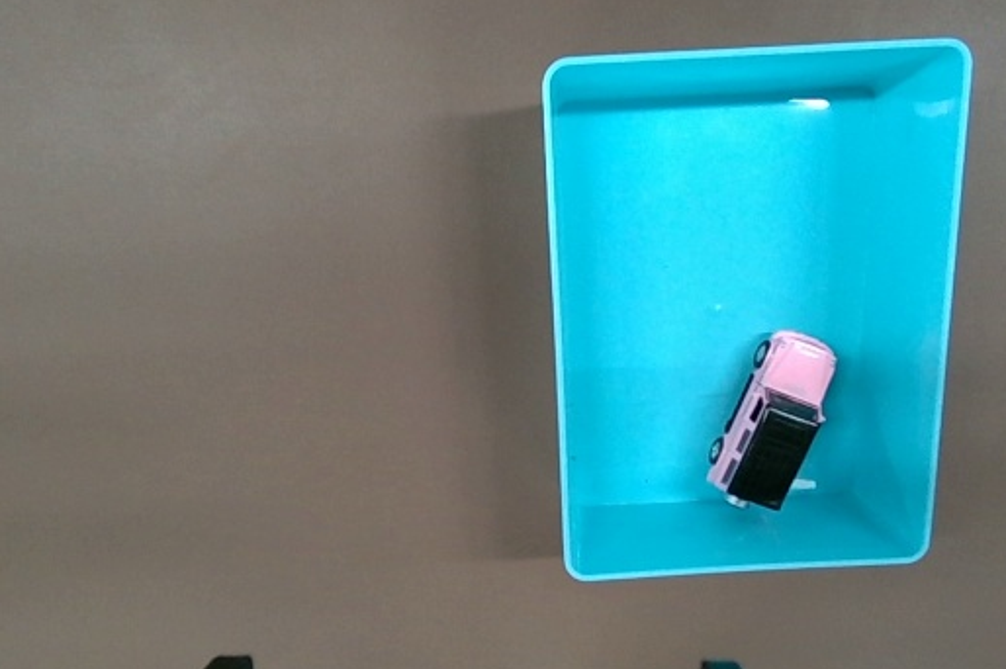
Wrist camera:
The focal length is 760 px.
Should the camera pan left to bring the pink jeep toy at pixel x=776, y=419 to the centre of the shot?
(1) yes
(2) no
(2) no
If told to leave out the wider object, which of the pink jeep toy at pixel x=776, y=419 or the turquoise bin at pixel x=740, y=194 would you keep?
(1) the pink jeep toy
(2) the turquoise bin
(1) the pink jeep toy
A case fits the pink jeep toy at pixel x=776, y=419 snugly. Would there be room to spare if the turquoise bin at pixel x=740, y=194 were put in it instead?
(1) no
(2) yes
(1) no
